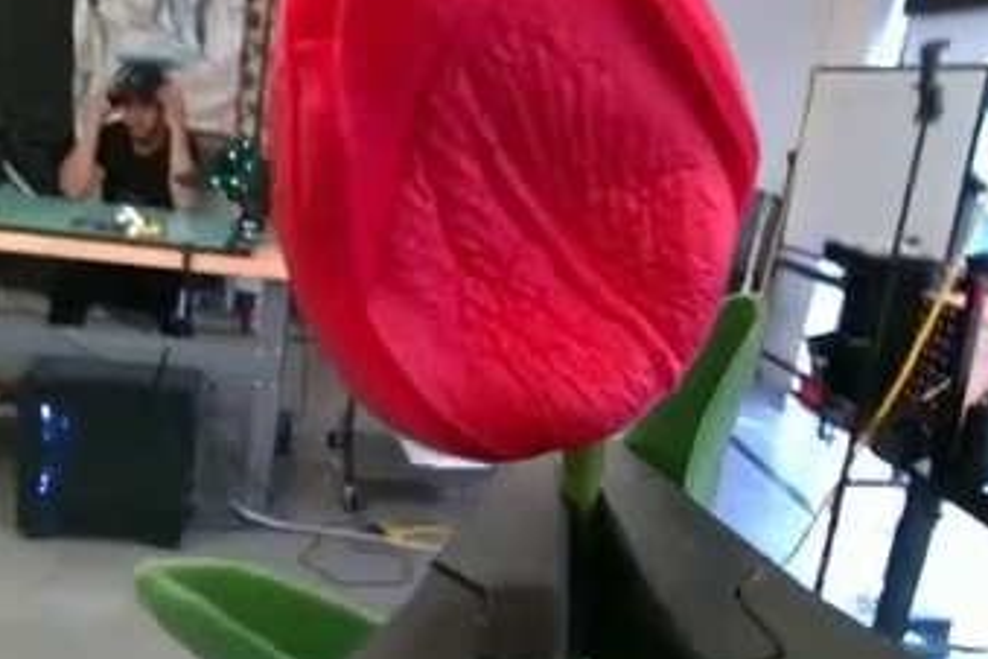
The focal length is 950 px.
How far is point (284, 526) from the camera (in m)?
2.860
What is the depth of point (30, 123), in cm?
311.1
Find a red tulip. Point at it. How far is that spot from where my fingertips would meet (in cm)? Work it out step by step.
Where the fingertips would meet: pixel (548, 488), depth ≈ 10.9 cm
Red tulip: pixel (514, 144), depth ≈ 8.1 cm
Forward = object depth − fingertip depth = 8.1 − 10.9 = -2.8 cm
Right of the fingertips ≈ -0.6 cm
Down from the fingertips ≈ -3.4 cm
Total distance = √(forward² + right² + down²) = √((-2.8)² + (-0.6)² + (-3.4)²) = 4.4 cm
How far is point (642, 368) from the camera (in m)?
0.088
